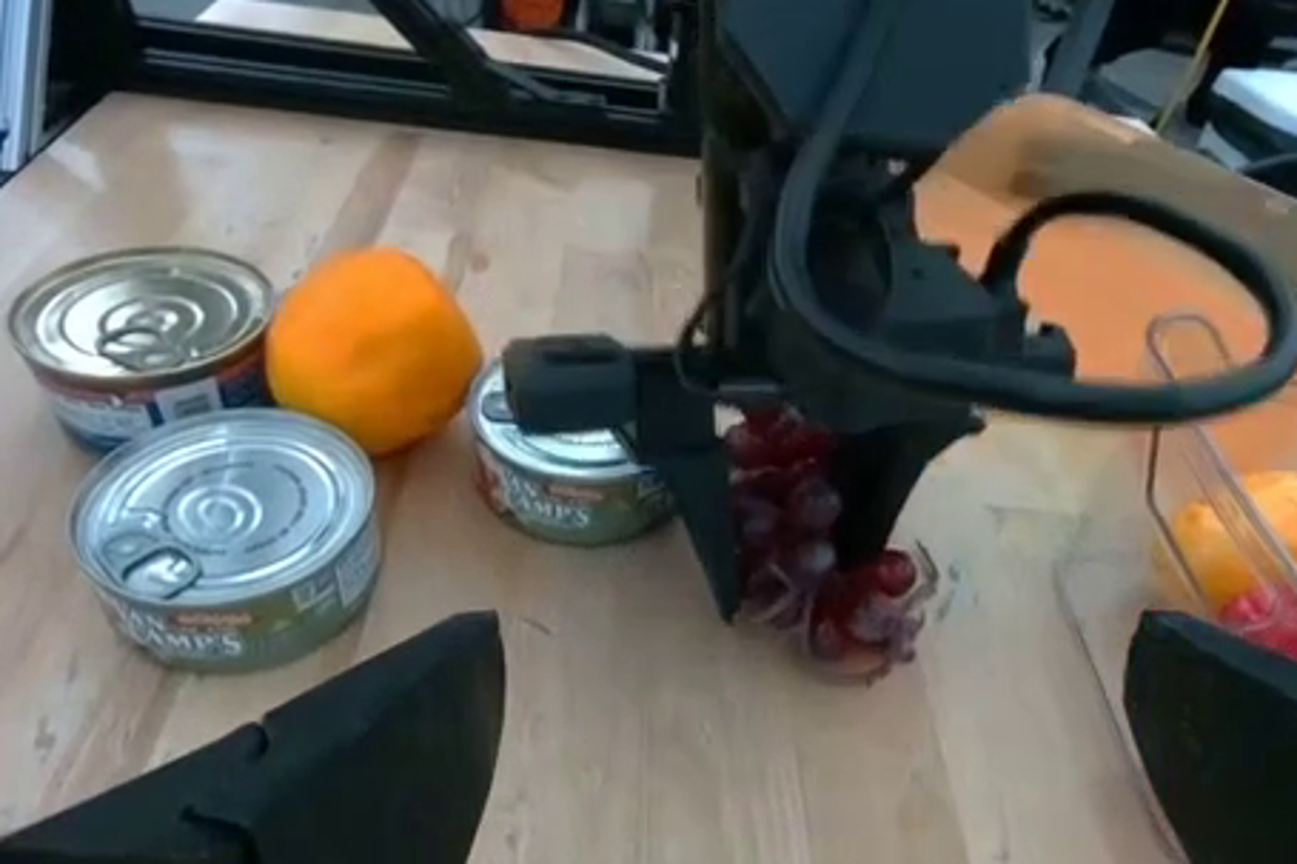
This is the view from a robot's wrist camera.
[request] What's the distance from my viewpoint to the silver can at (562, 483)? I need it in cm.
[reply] Roughly 31.4 cm.
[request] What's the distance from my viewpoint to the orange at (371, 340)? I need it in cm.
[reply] Roughly 31.6 cm.
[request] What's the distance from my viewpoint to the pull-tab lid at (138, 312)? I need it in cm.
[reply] Roughly 33.1 cm.
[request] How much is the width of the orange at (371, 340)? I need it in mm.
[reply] That'd be about 70 mm.
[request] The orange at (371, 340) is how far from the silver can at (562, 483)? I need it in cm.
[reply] I'd say 8.2 cm.
